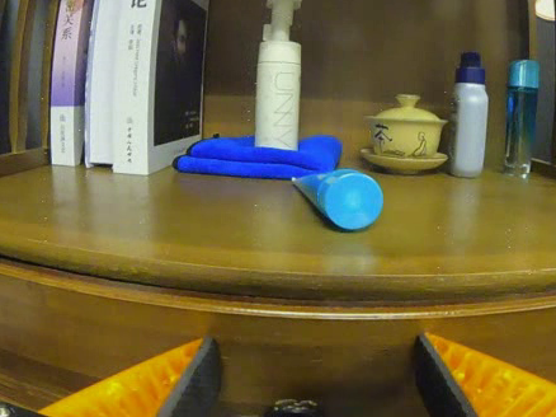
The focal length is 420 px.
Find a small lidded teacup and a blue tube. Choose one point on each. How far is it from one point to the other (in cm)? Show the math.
Small lidded teacup: pixel (404, 135), depth ≈ 38.3 cm
Blue tube: pixel (342, 197), depth ≈ 21.8 cm
Offset in the image plane ≈ 8.9 cm
Depth offset = 38.3 - 21.8 = 16.5 cm
Distance = sqrt(offset in the image plane^2 + depth offset^2) = sqrt(8.9^2 + 16.5^2) = 18.7 cm
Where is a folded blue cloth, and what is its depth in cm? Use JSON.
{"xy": [258, 155], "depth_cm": 35.2}
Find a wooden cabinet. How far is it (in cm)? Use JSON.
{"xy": [302, 356], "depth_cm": 14.2}
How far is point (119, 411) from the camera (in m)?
0.088
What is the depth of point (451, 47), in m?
0.485
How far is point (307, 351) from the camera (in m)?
0.142
